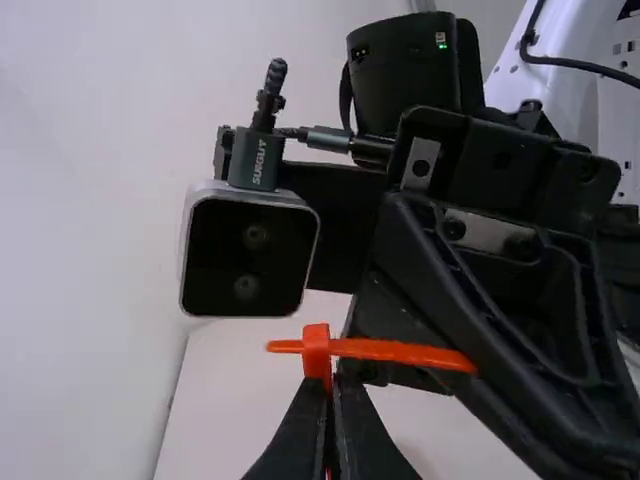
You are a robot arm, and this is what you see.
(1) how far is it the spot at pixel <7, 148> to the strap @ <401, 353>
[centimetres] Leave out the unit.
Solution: 82.5
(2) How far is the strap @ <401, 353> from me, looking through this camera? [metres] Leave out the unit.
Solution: 0.084
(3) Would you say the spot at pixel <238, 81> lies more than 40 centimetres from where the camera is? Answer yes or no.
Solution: Yes.
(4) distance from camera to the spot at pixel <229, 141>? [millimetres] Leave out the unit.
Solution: 145
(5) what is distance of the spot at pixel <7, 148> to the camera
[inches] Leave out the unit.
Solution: 25.9
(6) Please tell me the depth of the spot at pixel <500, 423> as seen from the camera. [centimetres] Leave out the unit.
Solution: 7.0
